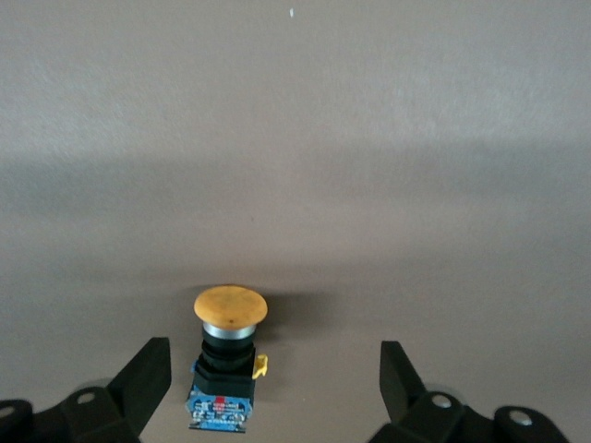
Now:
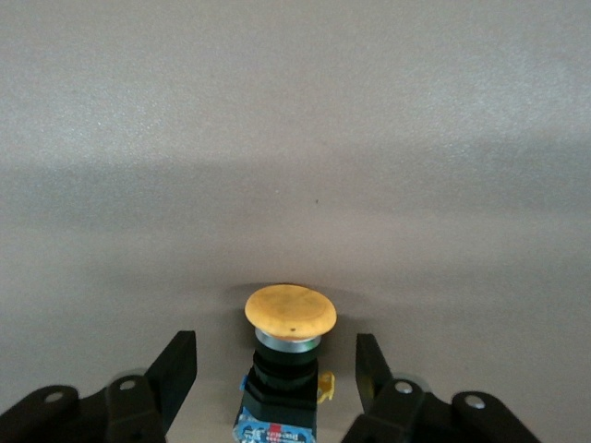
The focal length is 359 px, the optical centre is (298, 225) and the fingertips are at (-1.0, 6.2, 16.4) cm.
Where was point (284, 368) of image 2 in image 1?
[226, 352]
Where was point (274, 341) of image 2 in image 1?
[218, 331]
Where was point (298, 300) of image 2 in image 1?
[237, 298]
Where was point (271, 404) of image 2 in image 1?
[217, 381]
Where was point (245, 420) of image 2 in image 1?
[195, 395]
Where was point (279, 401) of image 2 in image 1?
[222, 378]
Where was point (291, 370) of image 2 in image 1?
[232, 353]
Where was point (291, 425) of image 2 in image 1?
[232, 396]
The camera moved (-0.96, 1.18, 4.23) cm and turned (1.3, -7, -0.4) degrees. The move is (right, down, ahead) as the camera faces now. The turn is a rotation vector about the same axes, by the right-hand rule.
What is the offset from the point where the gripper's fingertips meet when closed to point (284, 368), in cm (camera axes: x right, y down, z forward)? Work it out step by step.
Same point in image 1: (226, 352)
Lens distortion: small
With the camera's turn undone = (226, 352) rotated by (-1.3, 7, 0.4) degrees = (269, 359)
Disparity in x = 269 − 284 = -15 px
Pixels from centre = 269 − 298 = -29 px
Depth = (focal length × move right − pixels from centre × move ahead) ÷ disparity = (359 × (-0.96) − (-29) × 4.23) ÷ (-15) = (-344.64 − (-122.67)) ÷ (-15) = -221.97 ÷ (-15) = 14.8 cm
Right of the camera = (x − centre x) × depth ÷ focal length = (284 − 298) × 14.8 ÷ 359 = -0.6 cm
Down from the camera = (y − centre y) × depth ÷ focal length = (368 − 225) × 14.8 ÷ 359 = 5.9 cm
Offset = (right, down, depth) − fingertips = (-0.6, 5.9, 14.8) − (-1.0, 6.2, 16.4) = (0.4, -0.3, -1.6) cm
Between the fingers? yes
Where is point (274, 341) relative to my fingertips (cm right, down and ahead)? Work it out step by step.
Same point in image 1: (218, 331)
Lens distortion: small, but the parallax is too slight for a reliable depth
Depth by eye ≈ 14.6 cm
Right of the camera = (x − centre x) × depth ÷ focal length = (274 − 298) × 14.6 ÷ 359 = -1.0 cm
Down from the camera = (y − centre y) × depth ÷ focal length = (341 − 225) × 14.6 ÷ 359 = 4.7 cm
Offset = (right, down, depth) − fingertips = (-1.0, 4.7, 14.6) − (-1.0, 6.2, 16.4) = (0.0, -1.5, -1.8) cm
Between the fingers? maybe
